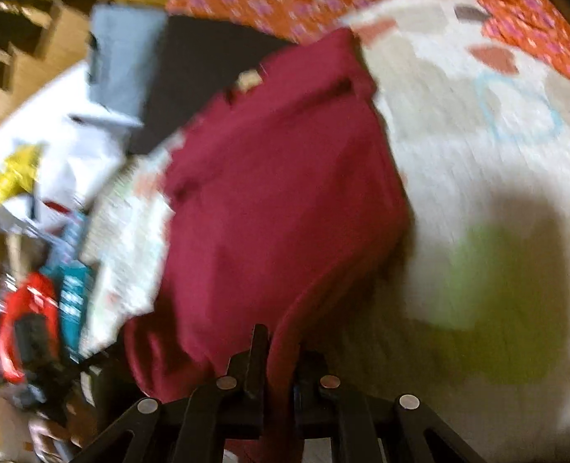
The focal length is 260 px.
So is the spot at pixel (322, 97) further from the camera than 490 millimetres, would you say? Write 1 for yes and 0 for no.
0
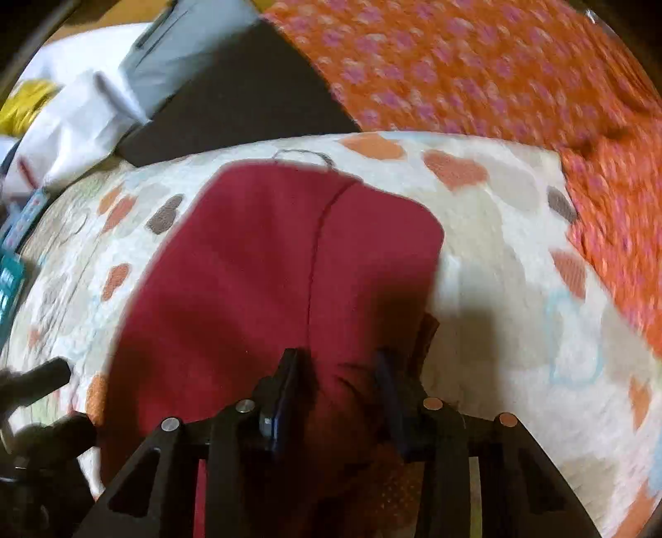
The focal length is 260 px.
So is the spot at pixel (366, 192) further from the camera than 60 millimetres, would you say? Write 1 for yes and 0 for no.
1
